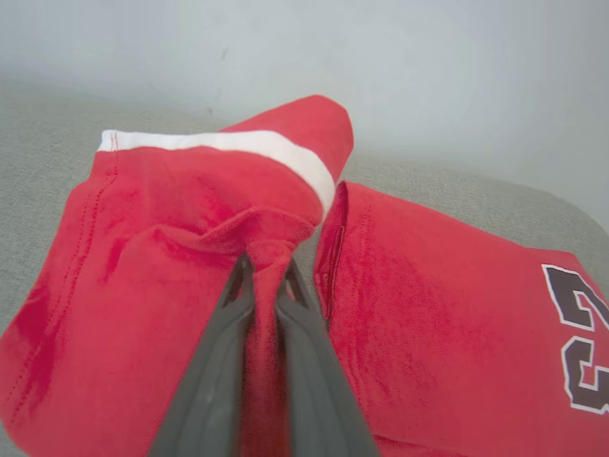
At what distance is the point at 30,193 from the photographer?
159 mm

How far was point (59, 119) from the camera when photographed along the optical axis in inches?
7.34

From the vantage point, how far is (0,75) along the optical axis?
0.19 metres

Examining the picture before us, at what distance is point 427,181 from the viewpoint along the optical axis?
9.06 inches

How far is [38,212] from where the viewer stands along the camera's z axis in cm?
15.5

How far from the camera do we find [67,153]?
17.6 cm

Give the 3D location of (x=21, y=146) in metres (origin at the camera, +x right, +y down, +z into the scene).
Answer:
(-0.170, -0.050, 0.170)

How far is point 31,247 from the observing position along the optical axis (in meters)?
0.15

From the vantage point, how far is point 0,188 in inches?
6.10

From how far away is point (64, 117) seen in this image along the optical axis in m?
0.19

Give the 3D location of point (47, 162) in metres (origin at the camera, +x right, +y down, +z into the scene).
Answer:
(-0.153, -0.040, 0.170)

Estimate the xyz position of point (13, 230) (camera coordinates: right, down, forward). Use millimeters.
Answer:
(-153, 1, 148)
